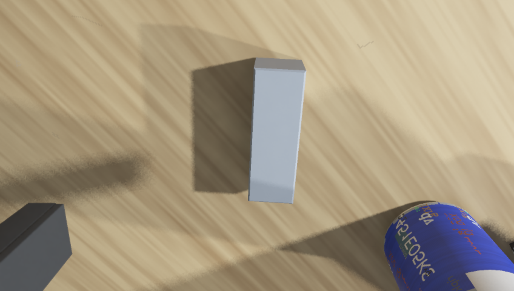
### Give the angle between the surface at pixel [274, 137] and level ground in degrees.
0°

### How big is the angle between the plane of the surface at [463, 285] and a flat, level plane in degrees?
90°

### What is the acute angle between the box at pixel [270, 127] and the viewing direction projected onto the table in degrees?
2°

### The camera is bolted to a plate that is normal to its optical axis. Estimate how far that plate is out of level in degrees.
23°

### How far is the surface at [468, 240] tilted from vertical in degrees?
0°

